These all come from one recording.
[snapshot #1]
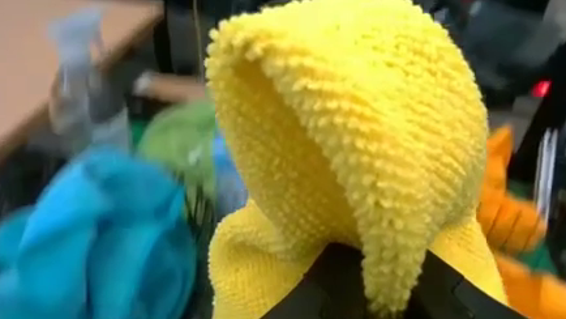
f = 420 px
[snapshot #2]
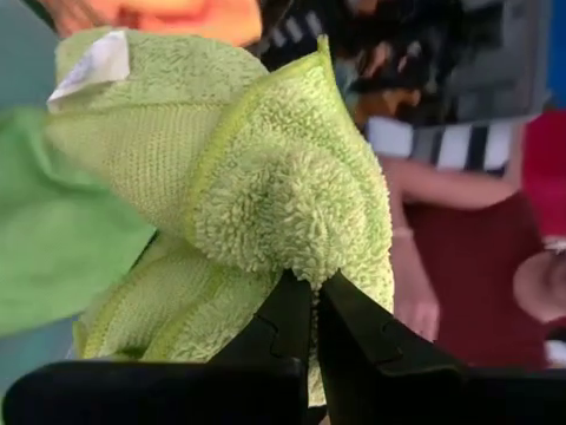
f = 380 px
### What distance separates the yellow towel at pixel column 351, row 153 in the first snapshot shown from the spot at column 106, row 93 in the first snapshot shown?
About 20.9 inches

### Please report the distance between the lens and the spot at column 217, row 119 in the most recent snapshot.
About 4.6 inches

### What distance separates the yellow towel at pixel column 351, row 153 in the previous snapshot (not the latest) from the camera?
About 3.0 inches

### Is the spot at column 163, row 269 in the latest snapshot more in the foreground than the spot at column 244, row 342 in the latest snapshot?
Nope

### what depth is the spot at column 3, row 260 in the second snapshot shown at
About 10.2 inches

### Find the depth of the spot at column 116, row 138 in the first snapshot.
About 22.4 inches

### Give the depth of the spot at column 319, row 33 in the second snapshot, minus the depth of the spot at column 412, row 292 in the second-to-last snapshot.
27.5 inches

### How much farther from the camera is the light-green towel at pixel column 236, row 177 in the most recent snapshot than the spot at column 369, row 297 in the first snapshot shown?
1.4 inches

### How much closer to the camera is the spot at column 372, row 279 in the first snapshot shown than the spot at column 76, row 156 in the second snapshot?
2.0 inches

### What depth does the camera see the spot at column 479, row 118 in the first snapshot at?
About 3.7 inches

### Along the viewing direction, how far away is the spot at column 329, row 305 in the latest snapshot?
About 3.2 inches

